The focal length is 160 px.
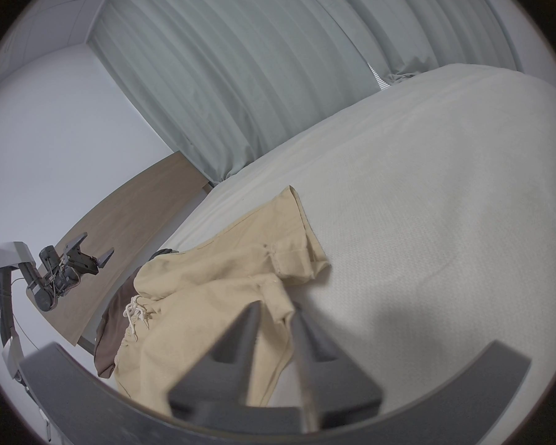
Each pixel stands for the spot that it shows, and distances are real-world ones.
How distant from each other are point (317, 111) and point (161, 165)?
117.3 cm

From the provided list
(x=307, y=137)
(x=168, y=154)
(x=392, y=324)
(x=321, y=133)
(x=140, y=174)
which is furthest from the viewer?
(x=168, y=154)

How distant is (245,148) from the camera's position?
1063 mm

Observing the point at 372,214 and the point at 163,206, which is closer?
the point at 372,214

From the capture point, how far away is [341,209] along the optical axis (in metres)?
0.168

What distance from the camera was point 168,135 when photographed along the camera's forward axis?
1062 mm

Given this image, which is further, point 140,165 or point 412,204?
point 140,165

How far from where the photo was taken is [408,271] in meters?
0.082

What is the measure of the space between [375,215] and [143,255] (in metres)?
1.135

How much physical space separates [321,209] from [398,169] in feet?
0.340

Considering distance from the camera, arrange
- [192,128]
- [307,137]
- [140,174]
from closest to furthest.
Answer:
[307,137], [140,174], [192,128]

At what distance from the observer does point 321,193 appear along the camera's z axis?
0.716ft

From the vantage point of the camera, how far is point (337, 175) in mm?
230

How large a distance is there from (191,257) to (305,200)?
0.906 feet

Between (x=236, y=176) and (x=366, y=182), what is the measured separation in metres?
0.977

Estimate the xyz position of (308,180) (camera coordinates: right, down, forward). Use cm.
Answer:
(5.5, -7.5, 28.0)

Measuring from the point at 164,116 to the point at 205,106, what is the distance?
0.429 meters

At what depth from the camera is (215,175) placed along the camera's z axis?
130.6 cm

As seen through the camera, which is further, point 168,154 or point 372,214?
point 168,154

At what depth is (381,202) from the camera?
0.138m

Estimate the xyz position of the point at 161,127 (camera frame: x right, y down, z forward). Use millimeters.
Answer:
(-970, -787, 1014)

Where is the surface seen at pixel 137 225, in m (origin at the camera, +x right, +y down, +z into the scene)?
(-0.860, 0.024, 0.783)

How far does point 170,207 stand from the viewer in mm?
998
